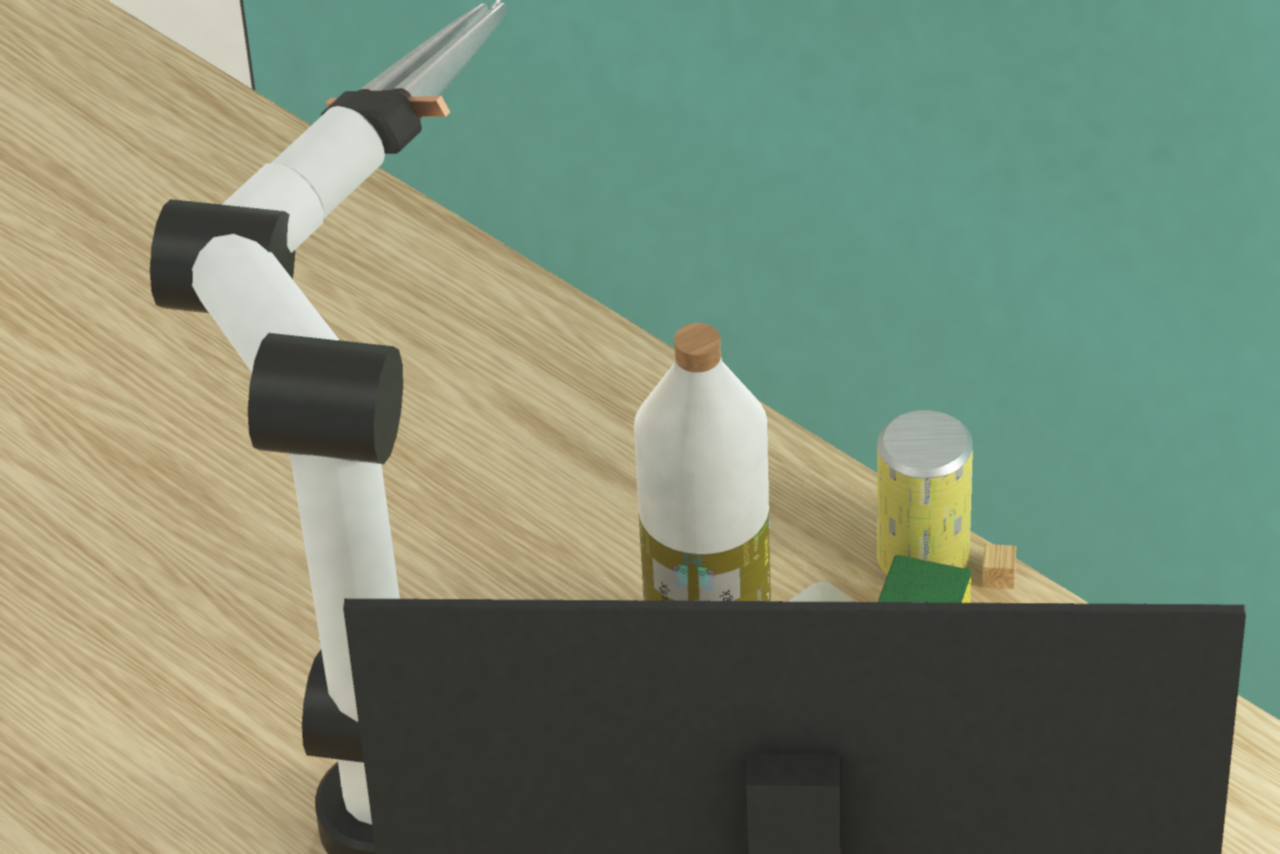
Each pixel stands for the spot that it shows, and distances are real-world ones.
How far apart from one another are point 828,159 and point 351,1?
58.7cm

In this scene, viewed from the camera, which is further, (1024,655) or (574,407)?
(574,407)

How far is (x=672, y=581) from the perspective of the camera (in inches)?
105.49

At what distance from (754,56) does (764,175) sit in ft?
0.403

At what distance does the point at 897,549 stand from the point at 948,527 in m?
0.043

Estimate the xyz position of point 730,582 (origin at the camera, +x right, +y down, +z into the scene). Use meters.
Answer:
(0.061, 0.105, 2.676)

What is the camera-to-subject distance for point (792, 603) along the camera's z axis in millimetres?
2279

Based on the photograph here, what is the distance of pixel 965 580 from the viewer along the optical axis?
109.50 inches

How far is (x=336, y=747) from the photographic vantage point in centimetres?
258.9

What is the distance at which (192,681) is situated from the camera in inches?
110.09

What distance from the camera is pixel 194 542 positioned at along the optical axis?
289.2 centimetres

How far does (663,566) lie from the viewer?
2.675 meters

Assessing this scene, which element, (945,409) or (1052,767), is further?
(945,409)

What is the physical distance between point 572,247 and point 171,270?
1.025m

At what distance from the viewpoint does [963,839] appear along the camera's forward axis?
7.920 feet

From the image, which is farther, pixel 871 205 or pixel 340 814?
pixel 871 205

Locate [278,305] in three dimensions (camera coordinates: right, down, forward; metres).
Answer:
(-0.223, -0.075, 2.455)
